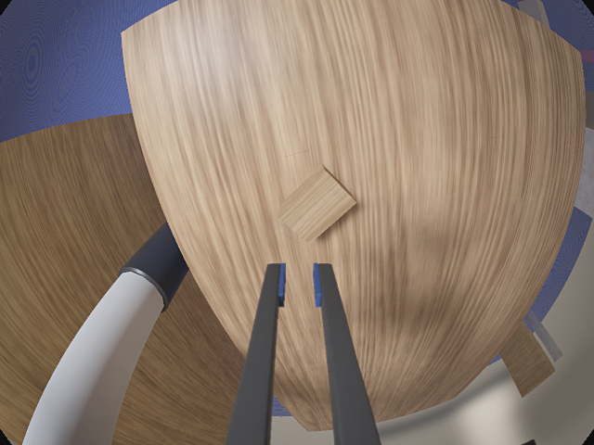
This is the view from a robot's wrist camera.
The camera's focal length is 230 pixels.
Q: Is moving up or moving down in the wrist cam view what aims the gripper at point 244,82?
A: Up
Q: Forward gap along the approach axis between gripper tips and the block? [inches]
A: 3.9 inches
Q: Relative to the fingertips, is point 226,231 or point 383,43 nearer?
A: Point 226,231
